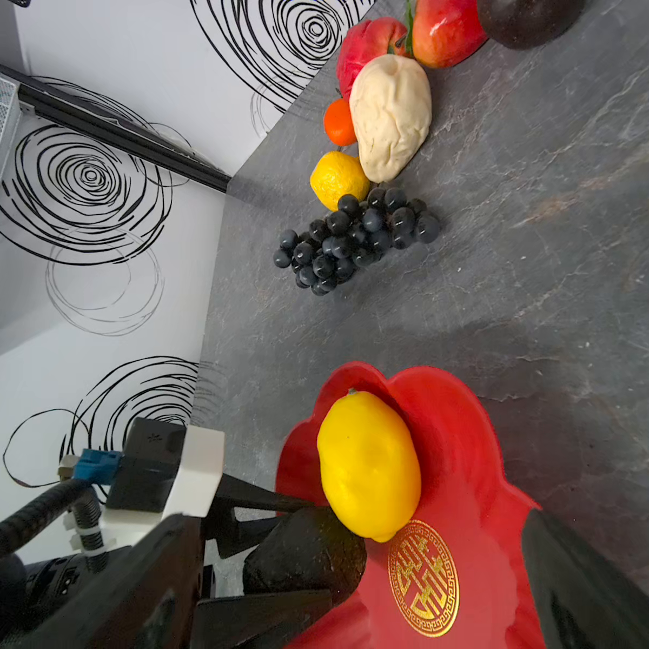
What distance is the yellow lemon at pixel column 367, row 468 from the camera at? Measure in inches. 8.1 in.
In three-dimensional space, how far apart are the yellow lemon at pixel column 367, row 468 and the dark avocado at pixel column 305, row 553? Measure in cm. 7.0 cm.
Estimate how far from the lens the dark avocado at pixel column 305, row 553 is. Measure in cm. 22.4 cm.
